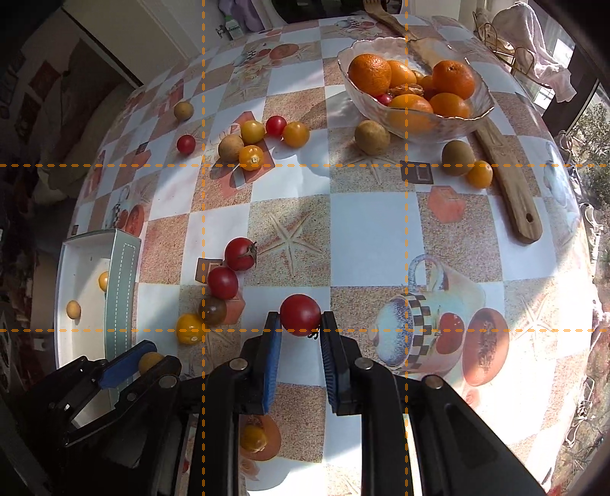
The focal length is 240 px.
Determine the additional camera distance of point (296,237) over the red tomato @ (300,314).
approx. 0.045m
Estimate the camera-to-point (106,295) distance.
approx. 0.163m
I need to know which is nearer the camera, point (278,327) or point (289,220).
point (278,327)
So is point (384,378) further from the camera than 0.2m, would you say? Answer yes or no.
no
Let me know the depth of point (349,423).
approx. 0.126m
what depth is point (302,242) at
approx. 0.163m
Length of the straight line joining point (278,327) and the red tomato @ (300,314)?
approx. 0.014m
